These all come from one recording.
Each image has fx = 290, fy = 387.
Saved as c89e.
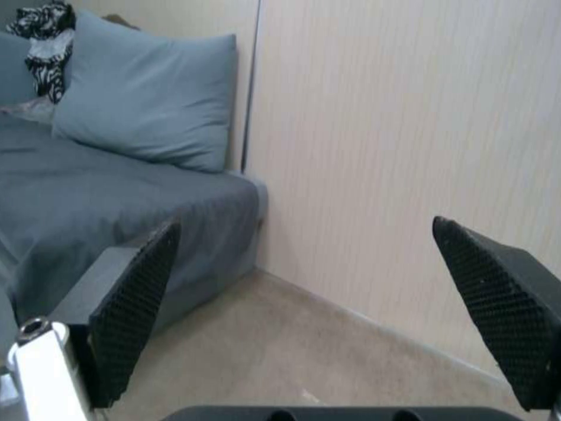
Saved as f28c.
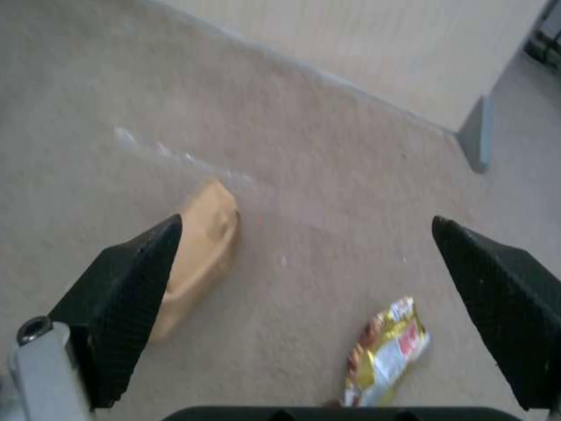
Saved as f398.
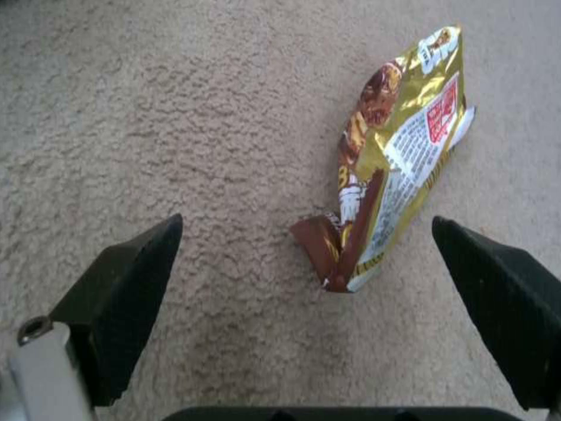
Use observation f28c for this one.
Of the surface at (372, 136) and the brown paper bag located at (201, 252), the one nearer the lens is the brown paper bag located at (201, 252).
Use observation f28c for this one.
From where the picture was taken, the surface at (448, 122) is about 841 mm away.
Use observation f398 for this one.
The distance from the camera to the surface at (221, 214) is 151 mm.
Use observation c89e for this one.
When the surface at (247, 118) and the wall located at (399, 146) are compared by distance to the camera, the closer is the wall located at (399, 146).
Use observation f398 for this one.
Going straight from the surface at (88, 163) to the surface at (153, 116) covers 36 mm.
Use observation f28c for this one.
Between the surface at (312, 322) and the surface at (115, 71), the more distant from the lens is the surface at (115, 71).
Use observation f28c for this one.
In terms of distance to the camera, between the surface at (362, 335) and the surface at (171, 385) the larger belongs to the surface at (362, 335).
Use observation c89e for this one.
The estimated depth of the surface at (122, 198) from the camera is 672 mm.
